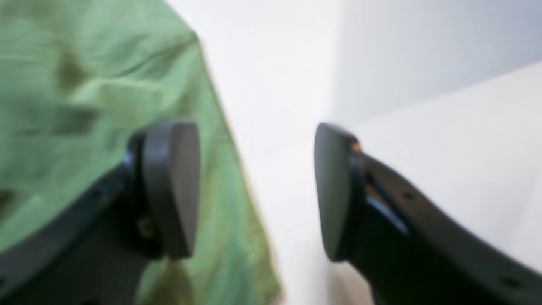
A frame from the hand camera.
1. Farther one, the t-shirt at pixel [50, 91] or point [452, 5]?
point [452, 5]
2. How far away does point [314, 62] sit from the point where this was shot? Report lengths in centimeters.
22.0 cm
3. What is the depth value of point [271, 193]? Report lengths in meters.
0.191 m
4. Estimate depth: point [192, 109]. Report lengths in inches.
8.0 in
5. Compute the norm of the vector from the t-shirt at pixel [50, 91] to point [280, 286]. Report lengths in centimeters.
18.0 cm
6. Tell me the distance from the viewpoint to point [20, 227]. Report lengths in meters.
0.174 m
